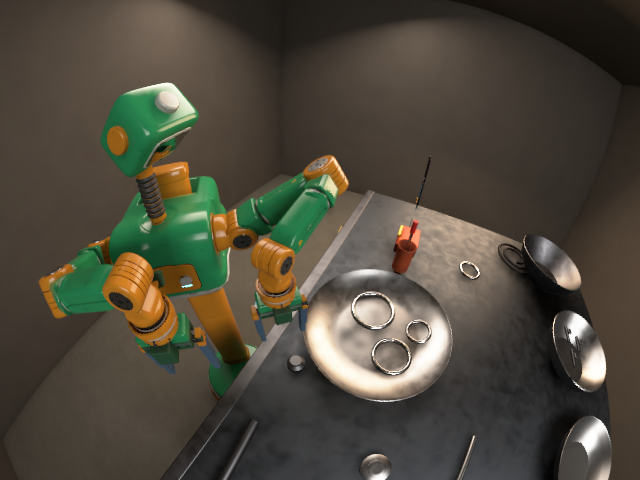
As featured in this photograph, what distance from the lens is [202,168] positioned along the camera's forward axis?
2.087 m

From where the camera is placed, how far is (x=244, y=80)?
6.862 feet

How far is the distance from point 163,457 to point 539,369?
1854 mm

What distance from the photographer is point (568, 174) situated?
5.400 ft

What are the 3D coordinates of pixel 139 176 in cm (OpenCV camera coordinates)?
(-34.4, -12.1, 36.4)

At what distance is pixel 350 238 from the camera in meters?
1.104

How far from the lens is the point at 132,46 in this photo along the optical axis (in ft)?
3.043

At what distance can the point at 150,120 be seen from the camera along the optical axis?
26.1cm

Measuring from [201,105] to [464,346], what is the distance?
2464 mm

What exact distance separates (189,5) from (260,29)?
98.6 cm

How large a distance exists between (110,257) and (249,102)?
2501 mm

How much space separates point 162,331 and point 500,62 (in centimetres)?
299.0

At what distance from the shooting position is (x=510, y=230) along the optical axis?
7.822 feet

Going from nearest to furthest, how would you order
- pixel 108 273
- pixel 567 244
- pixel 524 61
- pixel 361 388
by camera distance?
pixel 108 273 → pixel 361 388 → pixel 524 61 → pixel 567 244

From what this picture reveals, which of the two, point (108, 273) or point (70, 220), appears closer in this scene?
point (108, 273)

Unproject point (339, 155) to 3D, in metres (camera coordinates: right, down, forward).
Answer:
(0.244, -1.059, 2.919)

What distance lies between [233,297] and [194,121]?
1575 mm

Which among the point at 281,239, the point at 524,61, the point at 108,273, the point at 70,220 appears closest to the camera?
the point at 108,273

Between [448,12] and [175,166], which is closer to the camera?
[175,166]

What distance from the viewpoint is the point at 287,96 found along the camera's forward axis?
2.716m

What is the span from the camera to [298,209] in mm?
391

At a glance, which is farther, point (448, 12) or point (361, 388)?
point (448, 12)

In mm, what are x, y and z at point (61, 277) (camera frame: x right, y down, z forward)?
(-361, 52, 198)
